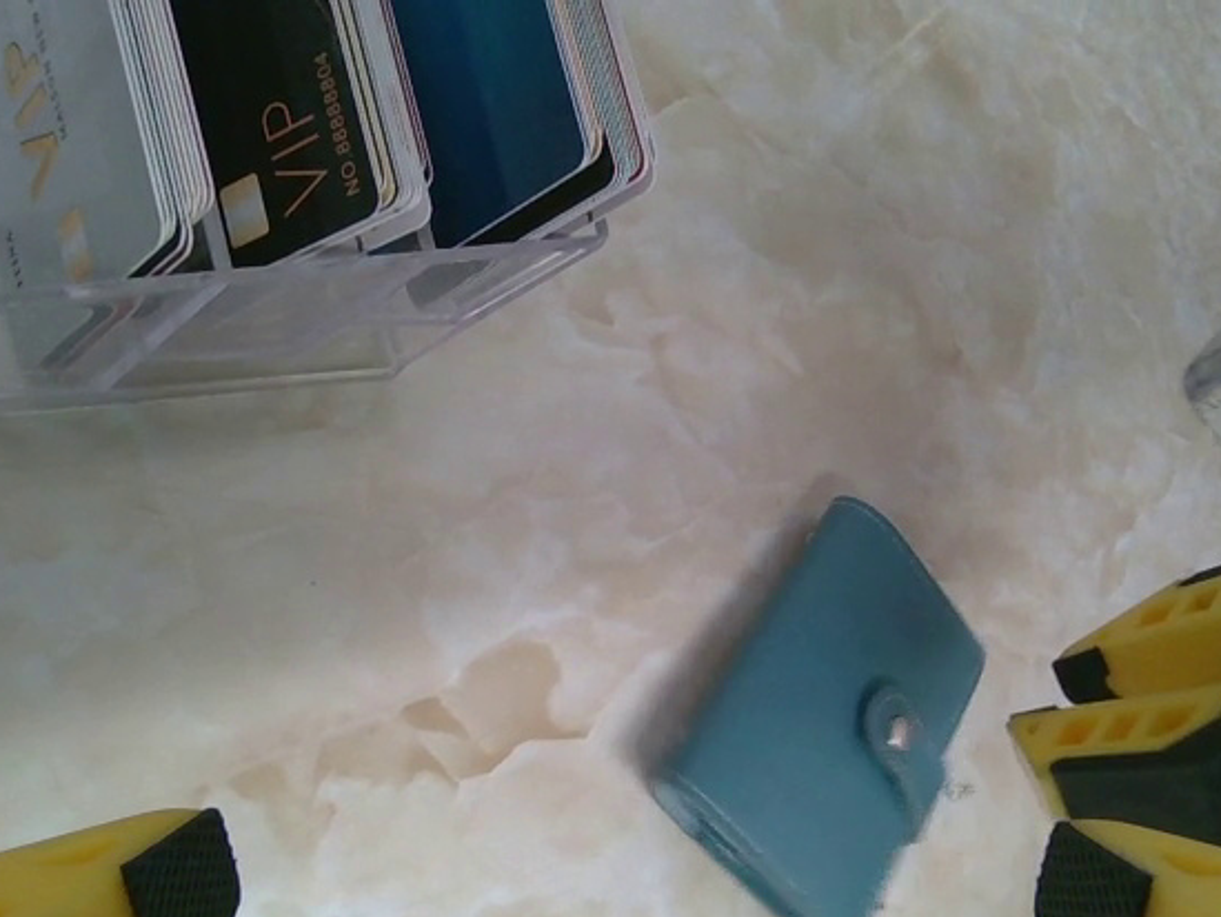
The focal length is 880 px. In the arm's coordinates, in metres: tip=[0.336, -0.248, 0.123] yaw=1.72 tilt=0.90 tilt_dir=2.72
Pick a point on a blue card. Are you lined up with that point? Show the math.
Blue card: at (500, 101)
Spot straight below the gripper: (342, 815)
Offset right in the image ≈ -0.005 m (as if seen from straight overhead; perspective puts the point's pixel right of the landing spot)
Offset up in the image ≈ 0.120 m
Image right, in the arm's axes = (cos(yaw), sin(yaw)) = (cos(1.72), sin(1.72)) = (-0.149, 0.989)
Image up, in the arm's axes = (-sin(yaw), cos(yaw)) = (-0.989, -0.149)
Move = offset right × image right + offset up × image up = -0.005 × (-0.149, 0.989) + 0.120 × (-0.989, -0.149) = (-0.118, -0.023) m
Target = tip + move = (0.336, -0.248) + (-0.118, -0.023) = (0.218, -0.271) m
Distance to move = √((-0.118)² + (-0.023)²) = 0.120 m
Lined up (within 0.02 m)? 0.120 ≥ 0.02, so no
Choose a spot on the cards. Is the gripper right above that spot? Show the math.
Cards: at (300, 112)
Spot straight below the gripper: (342, 815)
Offset right in the image ≈ -0.034 m
Offset up in the image ≈ 0.114 m
Image right, in the arm's axes = (cos(yaw), sin(yaw)) = (cos(1.72), sin(1.72)) = (-0.149, 0.989)
Image up, in the arm's axes = (-sin(yaw), cos(yaw)) = (-0.989, -0.149)
Move = offset right × image right + offset up × image up = -0.034 × (-0.149, 0.989) + 0.114 × (-0.989, -0.149) = (-0.108, -0.051) m
Target = tip + move = (0.336, -0.248) + (-0.108, -0.051) = (0.228, -0.299) m
Distance to move = √((-0.108)² + (-0.051)²) = 0.119 m
Lined up (within 0.02 m)? 0.119 ≥ 0.02, so no
